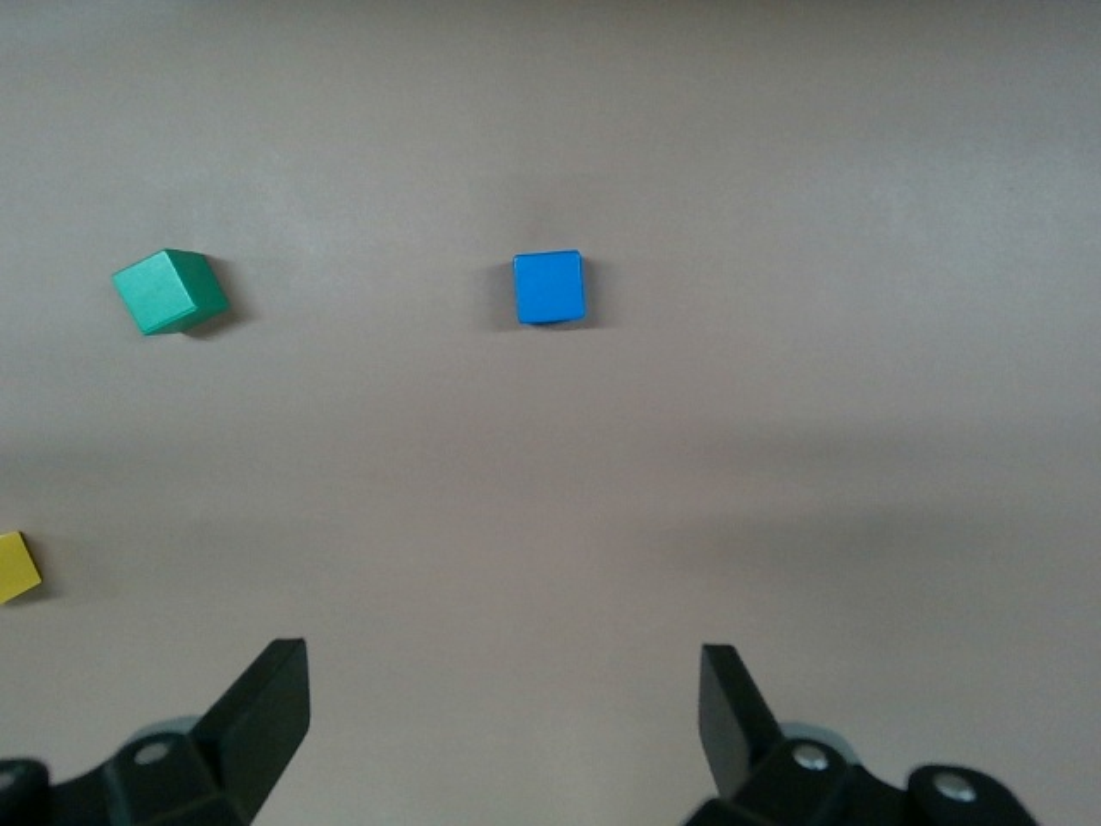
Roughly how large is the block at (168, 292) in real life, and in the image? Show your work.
Physical size ≈ 6.4 cm
Edges: (131, 311), (211, 271)
Size in pixels = sqrt((211 - 131)^2 + (311 - 271)^2) = 89 px
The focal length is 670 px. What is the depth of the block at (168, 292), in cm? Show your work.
Distance = focal length * physical size / size in pixels = 670 * 6.4 / 89 = 48.2 cm
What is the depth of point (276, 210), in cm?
52.3
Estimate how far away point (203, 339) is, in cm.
54.0
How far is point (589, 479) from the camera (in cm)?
55.6
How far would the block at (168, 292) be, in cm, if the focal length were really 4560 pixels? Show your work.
Distance = focal length * physical size / size in pixels = 4560 * 6.4 / 89 = 327.9 cm
